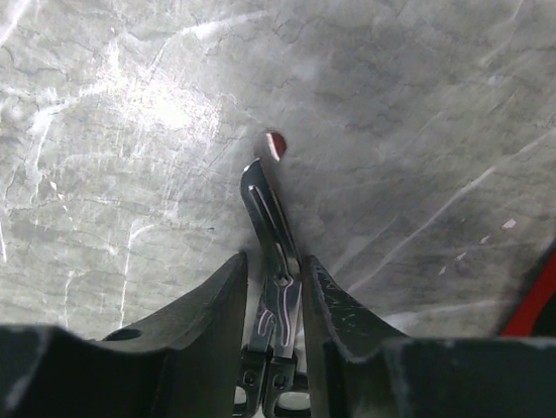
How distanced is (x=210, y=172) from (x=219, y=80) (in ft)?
0.10

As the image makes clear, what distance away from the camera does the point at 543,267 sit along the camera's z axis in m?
0.15

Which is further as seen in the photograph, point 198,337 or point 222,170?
point 222,170

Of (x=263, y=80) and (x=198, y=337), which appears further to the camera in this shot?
(x=263, y=80)

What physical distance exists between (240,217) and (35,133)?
0.238 feet

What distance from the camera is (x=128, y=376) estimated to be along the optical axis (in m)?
0.05

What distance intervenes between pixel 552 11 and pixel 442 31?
0.03 meters

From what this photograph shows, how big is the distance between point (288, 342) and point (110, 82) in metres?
0.12

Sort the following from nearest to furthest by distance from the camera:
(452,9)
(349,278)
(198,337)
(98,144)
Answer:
(198,337) < (452,9) < (98,144) < (349,278)

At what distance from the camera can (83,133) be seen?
5.14 inches

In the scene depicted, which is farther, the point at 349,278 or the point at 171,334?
the point at 349,278

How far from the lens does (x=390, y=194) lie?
13.7 cm

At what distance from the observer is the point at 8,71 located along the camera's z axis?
0.400ft

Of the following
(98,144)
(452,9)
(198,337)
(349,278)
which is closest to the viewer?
(198,337)

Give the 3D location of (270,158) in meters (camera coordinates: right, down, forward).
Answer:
(-0.002, -0.017, 0.132)

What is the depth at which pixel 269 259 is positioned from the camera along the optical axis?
149 millimetres

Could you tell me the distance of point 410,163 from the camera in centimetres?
13.1

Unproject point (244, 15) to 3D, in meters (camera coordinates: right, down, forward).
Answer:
(-0.009, -0.055, 0.112)

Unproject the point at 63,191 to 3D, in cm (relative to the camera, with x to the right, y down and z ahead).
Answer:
(-7.6, -0.6, 14.1)

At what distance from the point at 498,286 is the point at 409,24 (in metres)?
0.11

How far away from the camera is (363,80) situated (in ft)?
0.39

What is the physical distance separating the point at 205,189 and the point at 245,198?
0.01 metres

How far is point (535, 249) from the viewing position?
14.5cm
